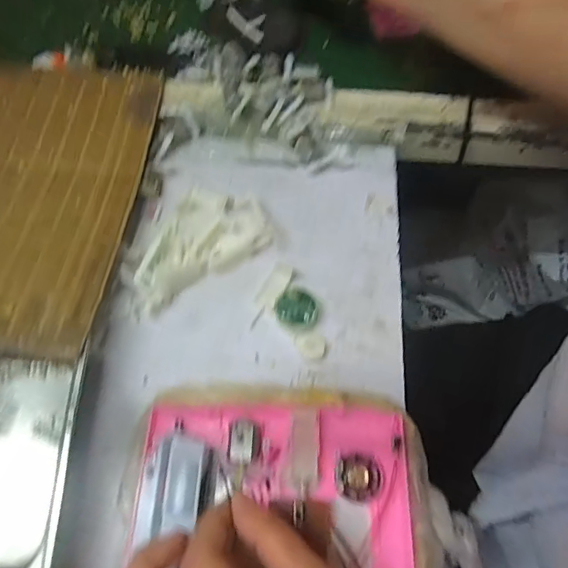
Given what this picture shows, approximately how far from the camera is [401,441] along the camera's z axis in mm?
288

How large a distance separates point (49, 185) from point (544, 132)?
18.00 inches

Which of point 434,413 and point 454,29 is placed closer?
point 454,29

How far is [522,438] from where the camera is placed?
327 millimetres

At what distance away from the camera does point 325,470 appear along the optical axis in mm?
286

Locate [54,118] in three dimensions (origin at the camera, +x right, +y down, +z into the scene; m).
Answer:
(-0.212, -0.153, 0.419)

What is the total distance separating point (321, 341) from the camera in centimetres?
35.4

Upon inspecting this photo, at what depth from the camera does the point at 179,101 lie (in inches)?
17.19

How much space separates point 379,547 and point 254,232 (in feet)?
0.798

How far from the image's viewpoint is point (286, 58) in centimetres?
45.9

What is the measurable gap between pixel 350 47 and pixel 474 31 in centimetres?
20.1

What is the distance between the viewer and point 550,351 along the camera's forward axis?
1.497 feet

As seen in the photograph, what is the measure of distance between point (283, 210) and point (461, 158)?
0.205 meters

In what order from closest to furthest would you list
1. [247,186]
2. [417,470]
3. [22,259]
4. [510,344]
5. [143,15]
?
[417,470] → [22,259] → [247,186] → [510,344] → [143,15]

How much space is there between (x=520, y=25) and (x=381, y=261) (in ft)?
0.666

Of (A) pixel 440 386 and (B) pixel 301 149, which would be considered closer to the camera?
(B) pixel 301 149

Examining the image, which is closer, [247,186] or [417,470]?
[417,470]

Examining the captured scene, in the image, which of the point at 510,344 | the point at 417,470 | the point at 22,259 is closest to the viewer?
the point at 417,470

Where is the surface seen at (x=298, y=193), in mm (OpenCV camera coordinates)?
(13, -82, 413)

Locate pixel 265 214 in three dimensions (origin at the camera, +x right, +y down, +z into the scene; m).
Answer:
(-0.016, -0.060, 0.391)

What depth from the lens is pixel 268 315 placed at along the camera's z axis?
0.366m

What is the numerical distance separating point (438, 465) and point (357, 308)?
219 millimetres

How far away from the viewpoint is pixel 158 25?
1.692ft
